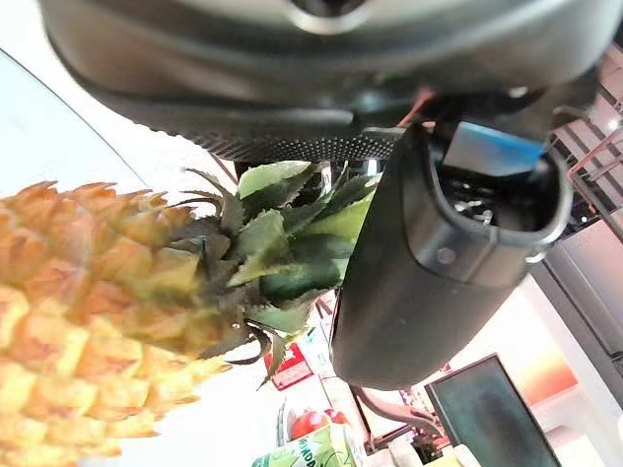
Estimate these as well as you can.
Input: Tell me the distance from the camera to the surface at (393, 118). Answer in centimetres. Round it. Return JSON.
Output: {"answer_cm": 6}
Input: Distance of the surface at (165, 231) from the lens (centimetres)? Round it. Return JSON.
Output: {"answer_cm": 9}
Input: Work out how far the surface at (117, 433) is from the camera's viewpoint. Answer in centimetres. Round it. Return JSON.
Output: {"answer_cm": 9}
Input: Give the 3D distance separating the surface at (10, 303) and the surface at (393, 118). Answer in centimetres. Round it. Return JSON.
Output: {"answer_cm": 10}
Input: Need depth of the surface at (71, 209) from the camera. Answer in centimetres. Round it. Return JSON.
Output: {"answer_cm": 9}
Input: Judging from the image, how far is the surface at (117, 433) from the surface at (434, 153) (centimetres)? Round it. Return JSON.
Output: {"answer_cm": 12}
